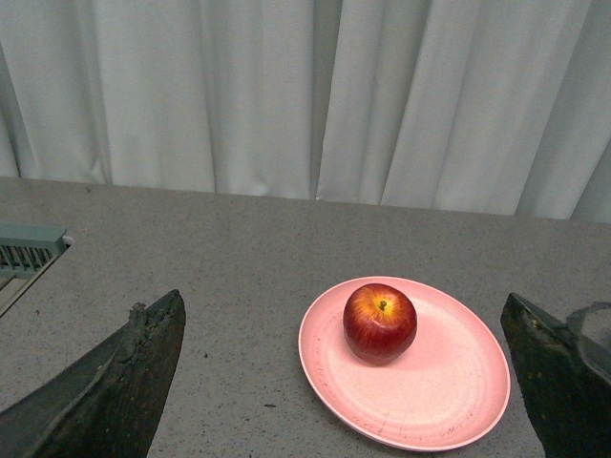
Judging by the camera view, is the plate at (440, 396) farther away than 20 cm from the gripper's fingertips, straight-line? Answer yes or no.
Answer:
Yes.
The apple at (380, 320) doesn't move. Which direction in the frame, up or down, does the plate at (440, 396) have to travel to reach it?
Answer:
Up.
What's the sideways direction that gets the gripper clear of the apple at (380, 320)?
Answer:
Left.
